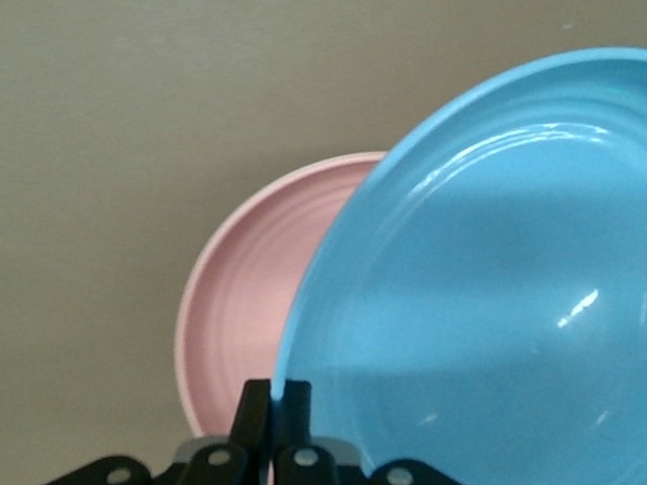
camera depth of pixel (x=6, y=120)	0.29 m.
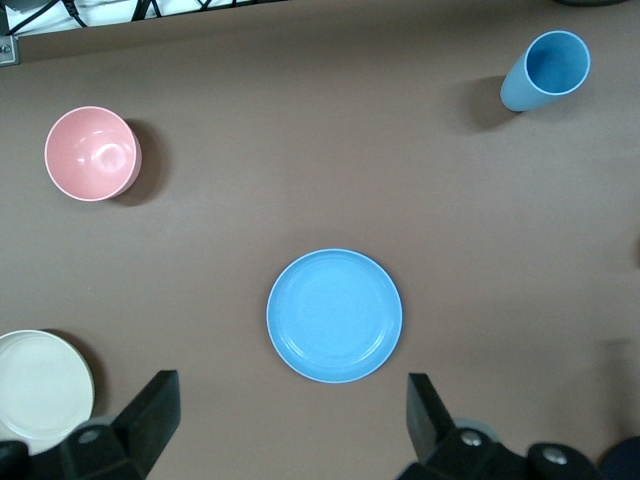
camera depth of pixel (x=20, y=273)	0.61 m.
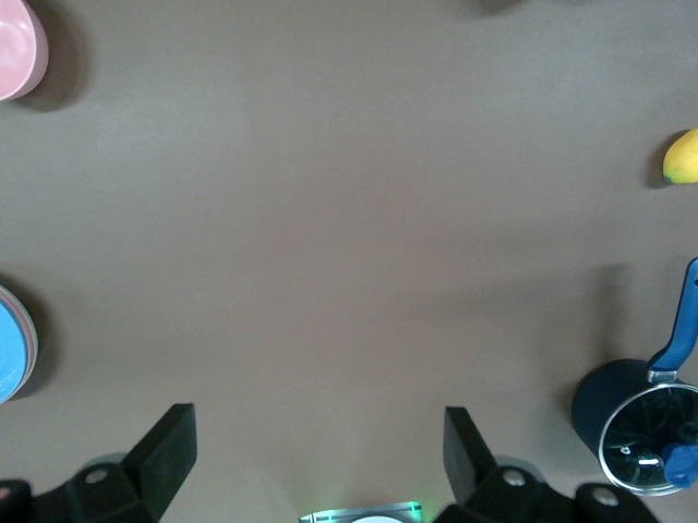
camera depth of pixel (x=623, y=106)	0.53 m.
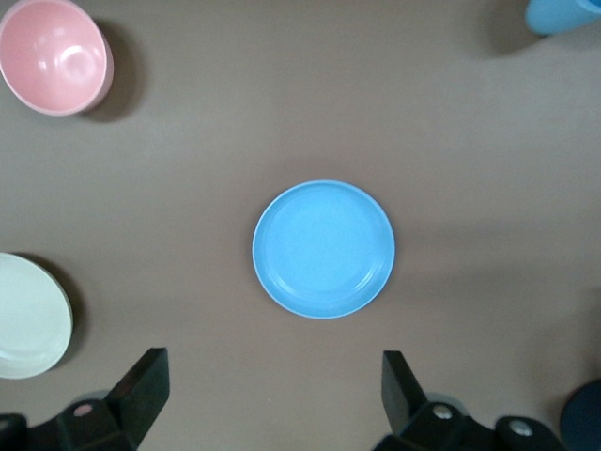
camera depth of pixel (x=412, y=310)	0.54 m.
